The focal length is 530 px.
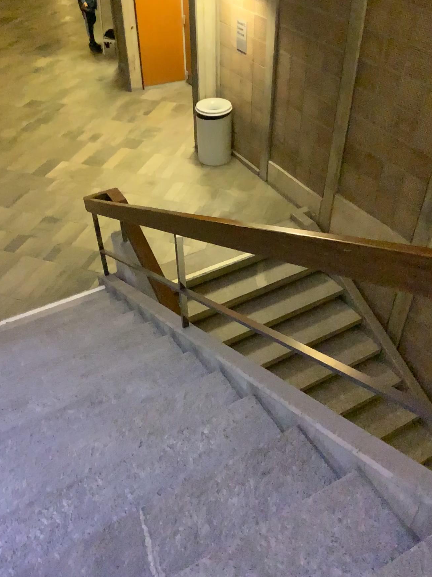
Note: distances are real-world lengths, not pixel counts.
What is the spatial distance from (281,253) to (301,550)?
94 cm

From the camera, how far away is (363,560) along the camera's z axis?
1616 mm

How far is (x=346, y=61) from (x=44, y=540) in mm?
4350

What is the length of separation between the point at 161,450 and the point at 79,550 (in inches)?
22.0

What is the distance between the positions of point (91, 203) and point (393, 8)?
2.73 meters

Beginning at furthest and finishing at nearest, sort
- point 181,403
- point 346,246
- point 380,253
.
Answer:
1. point 181,403
2. point 346,246
3. point 380,253

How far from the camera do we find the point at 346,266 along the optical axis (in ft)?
5.02

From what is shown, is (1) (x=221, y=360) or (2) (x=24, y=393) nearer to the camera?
(1) (x=221, y=360)

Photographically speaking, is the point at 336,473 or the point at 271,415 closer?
the point at 336,473

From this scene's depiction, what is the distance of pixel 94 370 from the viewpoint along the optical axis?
322cm

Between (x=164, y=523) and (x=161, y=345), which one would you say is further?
(x=161, y=345)

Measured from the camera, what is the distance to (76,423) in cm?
267

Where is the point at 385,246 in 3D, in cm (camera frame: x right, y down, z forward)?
(45, -11, 141)

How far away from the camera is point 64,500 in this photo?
2.11m

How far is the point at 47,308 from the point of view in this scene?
4.71 meters

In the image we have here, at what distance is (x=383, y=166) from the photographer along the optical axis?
470cm

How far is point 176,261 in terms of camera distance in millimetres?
2886

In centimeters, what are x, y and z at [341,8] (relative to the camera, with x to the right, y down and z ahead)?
(107, -238, 446)

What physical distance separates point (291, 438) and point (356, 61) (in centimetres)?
361

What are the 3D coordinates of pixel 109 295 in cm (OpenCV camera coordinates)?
(-94, 7, 463)

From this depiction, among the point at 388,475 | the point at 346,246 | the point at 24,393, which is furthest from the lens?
the point at 24,393

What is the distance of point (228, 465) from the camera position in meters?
2.10

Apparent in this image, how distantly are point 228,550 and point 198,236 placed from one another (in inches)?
50.5
